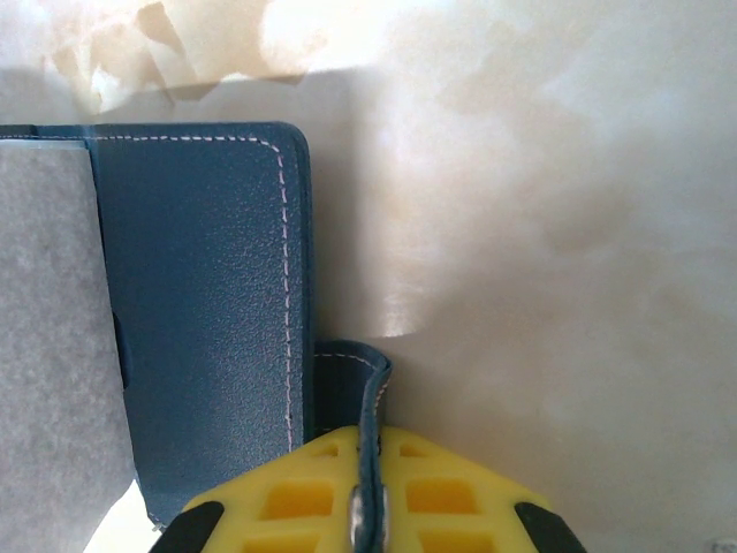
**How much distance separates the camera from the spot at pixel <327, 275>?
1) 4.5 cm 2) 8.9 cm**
2)

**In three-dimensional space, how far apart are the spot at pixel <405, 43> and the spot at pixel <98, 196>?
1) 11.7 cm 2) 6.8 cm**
2)

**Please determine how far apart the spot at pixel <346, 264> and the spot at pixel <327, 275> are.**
0.5 cm

